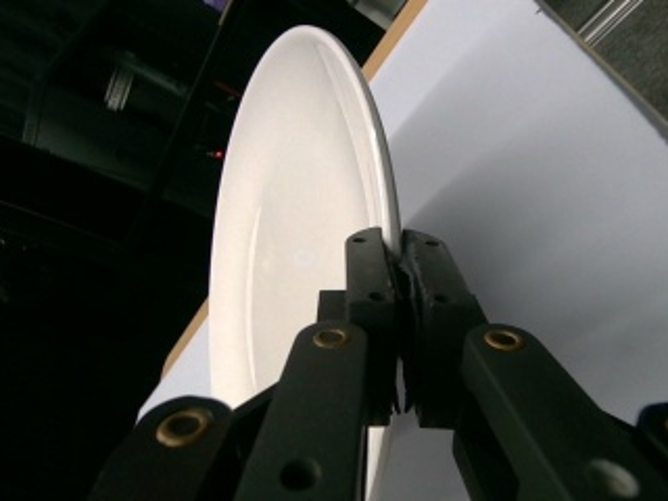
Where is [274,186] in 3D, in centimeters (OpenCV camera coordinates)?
(-3.0, -3.3, 23.3)

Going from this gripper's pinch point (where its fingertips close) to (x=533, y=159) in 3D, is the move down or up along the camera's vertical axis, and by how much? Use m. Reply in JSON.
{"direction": "up", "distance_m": 0.044}

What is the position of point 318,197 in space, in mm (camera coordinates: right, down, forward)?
(-7, -23, 200)

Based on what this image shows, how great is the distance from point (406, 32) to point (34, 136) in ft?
5.24

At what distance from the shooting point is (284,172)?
224 mm

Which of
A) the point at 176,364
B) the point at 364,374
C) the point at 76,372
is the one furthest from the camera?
the point at 76,372

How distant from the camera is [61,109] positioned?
5.221 ft

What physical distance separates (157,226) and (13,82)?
1.39 m

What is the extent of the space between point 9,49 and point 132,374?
71.36 inches

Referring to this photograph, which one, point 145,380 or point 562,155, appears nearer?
point 562,155

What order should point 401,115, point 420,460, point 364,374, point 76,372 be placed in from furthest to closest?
point 76,372 → point 401,115 → point 420,460 → point 364,374

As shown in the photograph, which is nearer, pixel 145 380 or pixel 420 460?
pixel 420 460

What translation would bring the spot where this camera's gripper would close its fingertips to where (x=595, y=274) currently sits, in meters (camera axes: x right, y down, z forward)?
(0.070, 0.001, 0.029)

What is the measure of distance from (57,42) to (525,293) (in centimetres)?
273.6

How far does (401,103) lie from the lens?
305mm

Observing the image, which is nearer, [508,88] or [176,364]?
[508,88]

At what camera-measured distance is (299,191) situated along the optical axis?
0.701 feet

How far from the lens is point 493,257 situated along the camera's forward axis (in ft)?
0.60

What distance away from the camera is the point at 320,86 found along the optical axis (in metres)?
0.18

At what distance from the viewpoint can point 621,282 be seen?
133mm

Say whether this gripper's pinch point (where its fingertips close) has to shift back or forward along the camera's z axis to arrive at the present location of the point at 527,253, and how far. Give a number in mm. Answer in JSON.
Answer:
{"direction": "forward", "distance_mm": 56}

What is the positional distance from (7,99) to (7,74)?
117mm

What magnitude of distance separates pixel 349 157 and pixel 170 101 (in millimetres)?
2146

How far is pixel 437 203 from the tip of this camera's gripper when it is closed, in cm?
12.5

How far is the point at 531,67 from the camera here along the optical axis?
20.2cm

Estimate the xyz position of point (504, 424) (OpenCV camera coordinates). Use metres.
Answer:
(0.021, 0.022, 0.055)

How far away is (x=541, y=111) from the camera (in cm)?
18.7
